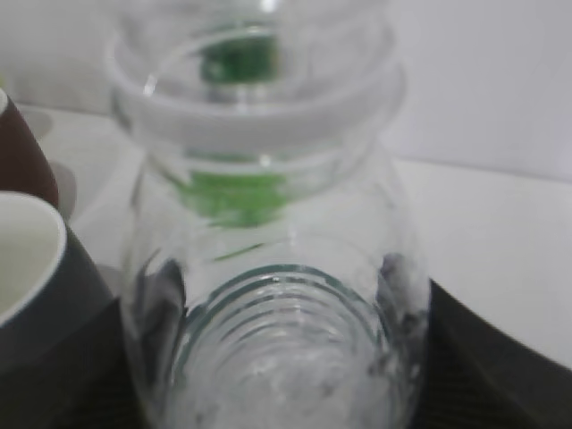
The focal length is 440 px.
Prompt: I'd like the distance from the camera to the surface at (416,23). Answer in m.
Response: 0.286 m

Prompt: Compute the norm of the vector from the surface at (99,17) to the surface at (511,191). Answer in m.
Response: 0.330 m

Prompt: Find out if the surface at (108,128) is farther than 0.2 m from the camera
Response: yes

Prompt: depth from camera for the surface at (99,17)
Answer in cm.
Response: 34.1 cm

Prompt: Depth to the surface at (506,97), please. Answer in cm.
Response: 29.5 cm

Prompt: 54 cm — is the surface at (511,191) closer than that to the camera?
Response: yes

